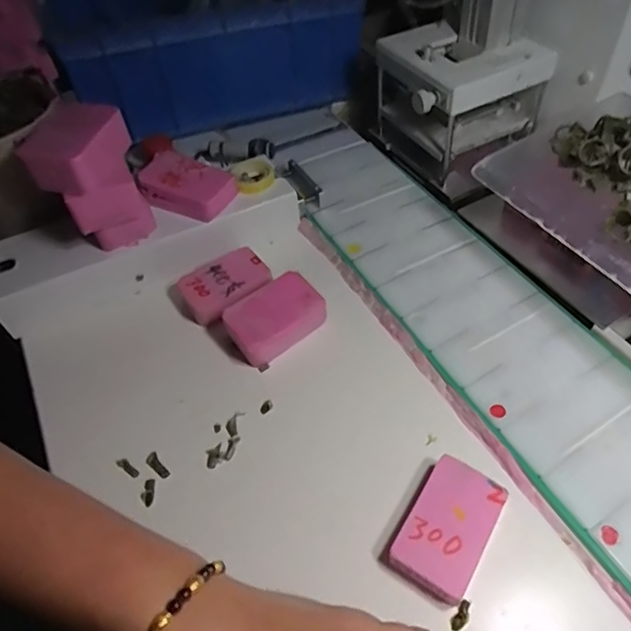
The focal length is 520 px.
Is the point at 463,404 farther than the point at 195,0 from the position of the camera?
No

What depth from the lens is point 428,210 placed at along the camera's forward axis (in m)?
0.491

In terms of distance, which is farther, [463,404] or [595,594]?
[463,404]

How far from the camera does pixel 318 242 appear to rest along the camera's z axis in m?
0.479

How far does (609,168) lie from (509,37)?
0.726 ft

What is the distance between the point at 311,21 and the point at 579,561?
1.852 feet

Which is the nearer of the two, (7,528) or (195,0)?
(7,528)

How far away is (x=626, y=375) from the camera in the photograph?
0.360 m

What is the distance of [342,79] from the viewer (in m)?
0.632

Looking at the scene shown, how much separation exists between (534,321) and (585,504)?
0.142 meters

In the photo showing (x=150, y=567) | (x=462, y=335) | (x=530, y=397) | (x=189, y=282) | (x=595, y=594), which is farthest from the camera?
(x=189, y=282)

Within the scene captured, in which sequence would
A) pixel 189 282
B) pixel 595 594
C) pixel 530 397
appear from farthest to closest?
pixel 189 282 → pixel 530 397 → pixel 595 594

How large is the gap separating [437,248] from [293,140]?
0.851ft

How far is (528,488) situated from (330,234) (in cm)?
27.3

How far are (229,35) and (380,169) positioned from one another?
0.210m

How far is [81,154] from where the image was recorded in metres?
0.358

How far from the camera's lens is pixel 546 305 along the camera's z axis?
0.406 m

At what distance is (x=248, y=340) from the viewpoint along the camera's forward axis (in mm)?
381

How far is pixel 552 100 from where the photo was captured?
19.55 inches

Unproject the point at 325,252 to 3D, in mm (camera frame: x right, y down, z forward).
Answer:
(11, -58, 471)

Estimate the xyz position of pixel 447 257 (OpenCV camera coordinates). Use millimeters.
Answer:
(118, -52, 446)

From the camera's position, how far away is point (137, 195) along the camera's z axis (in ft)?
1.311

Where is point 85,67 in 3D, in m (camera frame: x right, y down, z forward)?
(-0.216, -0.236, 0.501)
